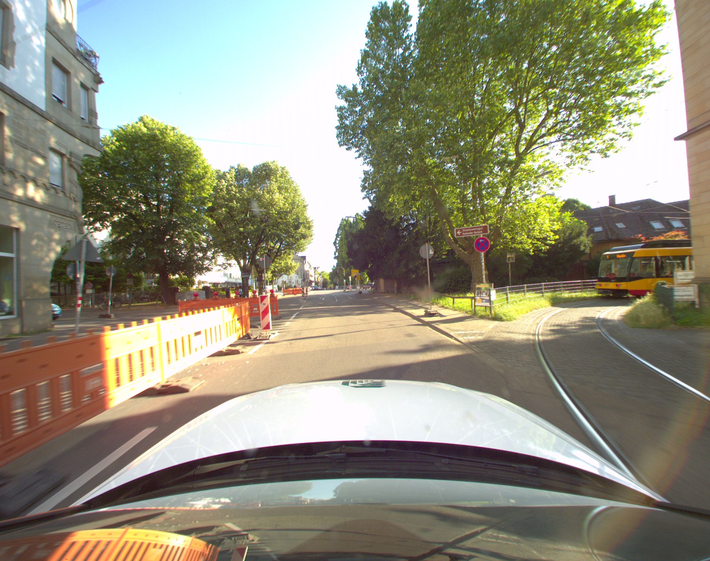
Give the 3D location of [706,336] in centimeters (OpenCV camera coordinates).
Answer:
(723, 119, 555)

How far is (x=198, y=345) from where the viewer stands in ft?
17.1

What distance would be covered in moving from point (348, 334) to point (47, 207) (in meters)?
13.2

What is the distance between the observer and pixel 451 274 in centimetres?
2407

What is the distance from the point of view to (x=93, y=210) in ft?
57.6

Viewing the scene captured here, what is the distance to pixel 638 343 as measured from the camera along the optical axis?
5525mm

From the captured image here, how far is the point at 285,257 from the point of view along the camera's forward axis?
47984 millimetres

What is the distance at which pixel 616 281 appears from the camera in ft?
52.7

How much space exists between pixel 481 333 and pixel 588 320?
451 cm

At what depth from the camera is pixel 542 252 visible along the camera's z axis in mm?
21861

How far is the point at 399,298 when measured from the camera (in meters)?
21.6

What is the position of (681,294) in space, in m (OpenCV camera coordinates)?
(10.19, 0.49, 8.42)

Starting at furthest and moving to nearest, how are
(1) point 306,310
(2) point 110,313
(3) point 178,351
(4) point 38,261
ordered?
(2) point 110,313 → (1) point 306,310 → (4) point 38,261 → (3) point 178,351

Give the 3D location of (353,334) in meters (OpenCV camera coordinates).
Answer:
(-0.18, 1.58, 7.64)

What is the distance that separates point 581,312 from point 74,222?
21.7 m

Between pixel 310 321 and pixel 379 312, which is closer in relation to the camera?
pixel 310 321

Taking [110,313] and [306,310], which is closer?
[306,310]

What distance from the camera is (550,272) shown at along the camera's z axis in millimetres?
25618

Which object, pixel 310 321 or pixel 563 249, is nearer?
pixel 310 321

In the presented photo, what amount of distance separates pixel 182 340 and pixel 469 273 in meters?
22.8

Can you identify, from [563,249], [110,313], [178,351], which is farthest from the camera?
[563,249]

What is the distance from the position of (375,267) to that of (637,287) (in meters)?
22.9

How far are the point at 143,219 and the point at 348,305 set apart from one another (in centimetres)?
1634
